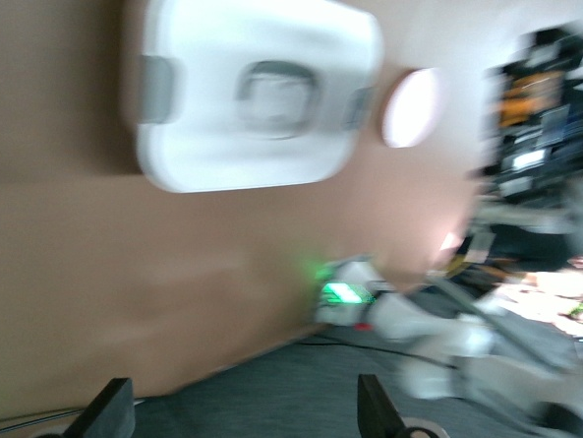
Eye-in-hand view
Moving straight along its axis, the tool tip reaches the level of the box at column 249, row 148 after 0.350 m.
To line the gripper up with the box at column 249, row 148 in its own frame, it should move 0.020 m to the left and 0.153 m up.
